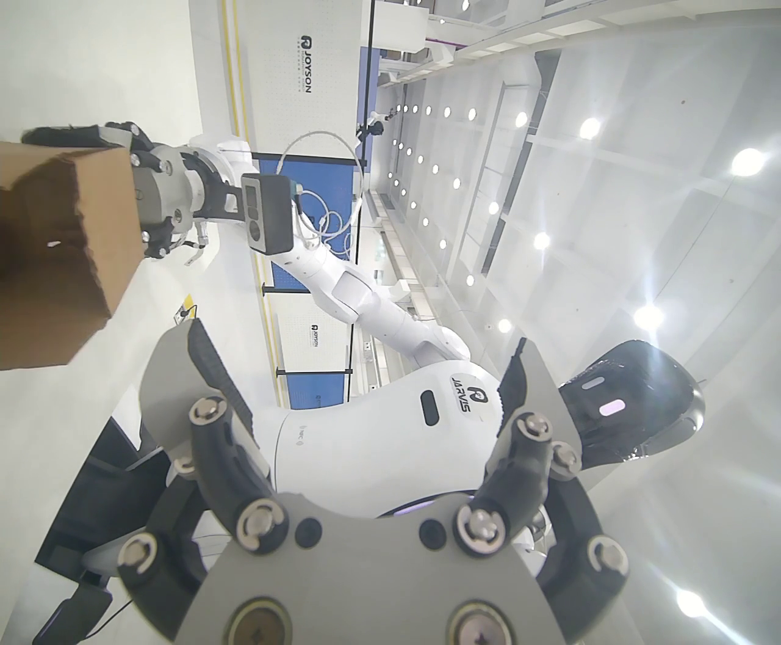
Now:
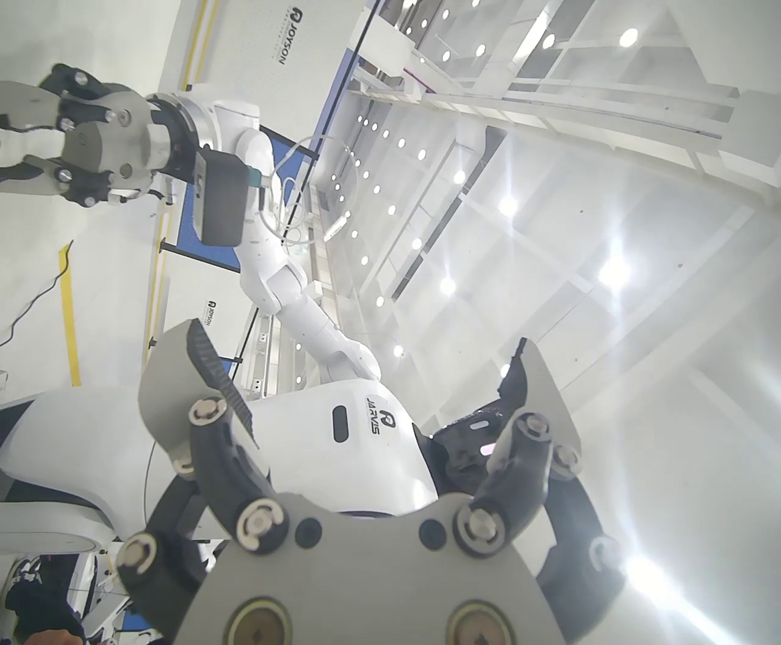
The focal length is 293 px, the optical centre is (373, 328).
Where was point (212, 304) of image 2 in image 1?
[315, 327]
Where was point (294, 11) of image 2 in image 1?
[303, 39]
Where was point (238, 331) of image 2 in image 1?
[342, 346]
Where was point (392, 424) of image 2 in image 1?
[483, 399]
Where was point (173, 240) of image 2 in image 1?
[270, 283]
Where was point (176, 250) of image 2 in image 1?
[275, 289]
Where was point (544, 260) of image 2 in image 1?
[655, 173]
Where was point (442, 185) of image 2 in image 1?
[504, 136]
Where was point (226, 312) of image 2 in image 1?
[328, 331]
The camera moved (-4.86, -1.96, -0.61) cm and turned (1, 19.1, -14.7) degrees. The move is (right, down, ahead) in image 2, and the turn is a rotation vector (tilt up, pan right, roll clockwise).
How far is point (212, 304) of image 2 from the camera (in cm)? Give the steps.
Match in image 1: (315, 327)
Lens distortion: small
With the camera's turn undone = (315, 327) rotated by (-1, -19.1, 14.7) degrees = (205, 302)
Parallax in x = 205 - 212 = -7 px, too small to triangulate
Estimated depth: about 346.8 cm
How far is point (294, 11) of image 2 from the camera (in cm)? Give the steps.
Match in image 1: (303, 39)
Lens distortion: too large to triangulate
Estimated depth: about 205.2 cm
